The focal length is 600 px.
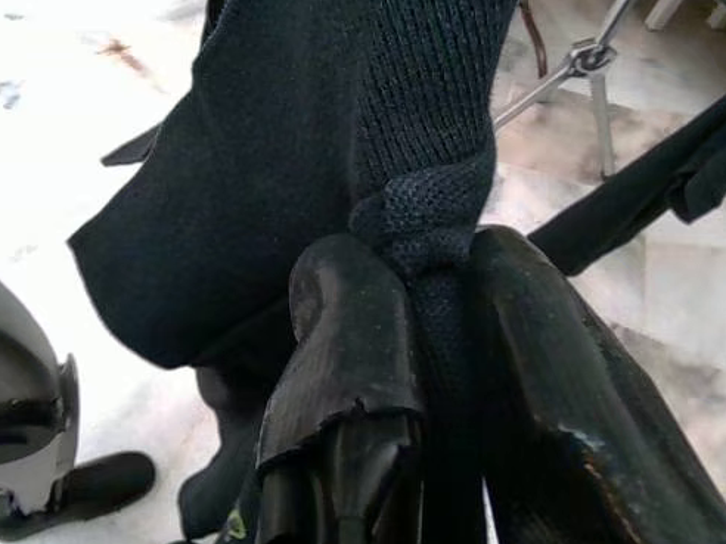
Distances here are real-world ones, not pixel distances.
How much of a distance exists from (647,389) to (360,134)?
0.174 feet

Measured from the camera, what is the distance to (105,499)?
702 millimetres

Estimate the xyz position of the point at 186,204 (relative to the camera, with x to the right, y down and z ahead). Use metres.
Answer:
(-0.045, -0.017, 0.152)

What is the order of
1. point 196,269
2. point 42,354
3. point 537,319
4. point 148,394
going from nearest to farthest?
point 537,319
point 196,269
point 42,354
point 148,394

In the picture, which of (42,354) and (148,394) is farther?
(148,394)

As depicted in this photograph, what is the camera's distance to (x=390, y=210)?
0.278 ft

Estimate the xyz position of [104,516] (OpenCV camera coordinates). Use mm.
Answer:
(-315, 298, 718)

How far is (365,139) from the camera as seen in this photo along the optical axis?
90 millimetres

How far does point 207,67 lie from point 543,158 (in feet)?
3.870

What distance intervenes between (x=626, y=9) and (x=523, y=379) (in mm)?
1009

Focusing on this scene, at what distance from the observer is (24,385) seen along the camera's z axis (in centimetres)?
40.4

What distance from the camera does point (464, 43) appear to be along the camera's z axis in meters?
0.079

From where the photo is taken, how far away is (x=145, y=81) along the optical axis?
44.52 inches

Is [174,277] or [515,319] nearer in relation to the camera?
[515,319]

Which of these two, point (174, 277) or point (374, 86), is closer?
point (374, 86)

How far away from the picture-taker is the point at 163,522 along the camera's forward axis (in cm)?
73.0

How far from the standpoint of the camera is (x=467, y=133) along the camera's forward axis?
3.34 inches

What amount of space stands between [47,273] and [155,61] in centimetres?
50.8

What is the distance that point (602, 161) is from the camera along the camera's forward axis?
1.212 meters

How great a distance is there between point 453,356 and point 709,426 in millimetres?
1084

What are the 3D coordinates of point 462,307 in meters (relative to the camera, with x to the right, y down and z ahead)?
(0.013, 0.005, 0.079)

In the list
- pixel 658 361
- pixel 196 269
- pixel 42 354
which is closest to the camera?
pixel 196 269

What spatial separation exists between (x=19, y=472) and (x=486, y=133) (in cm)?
53.9
